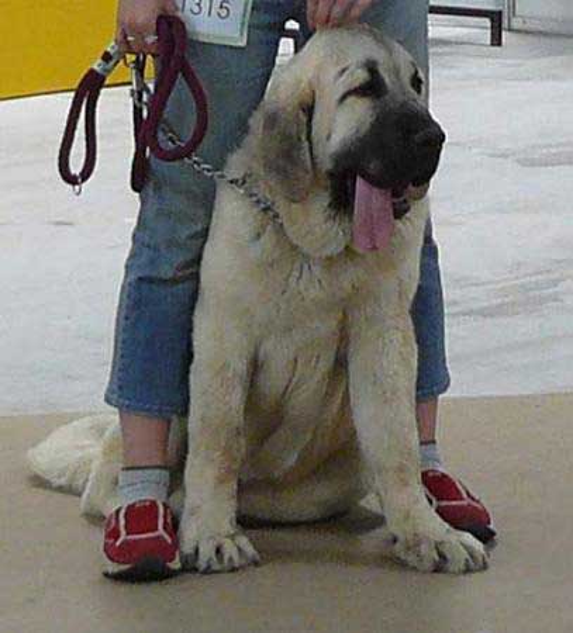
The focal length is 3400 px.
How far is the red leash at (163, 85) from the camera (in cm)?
487.4
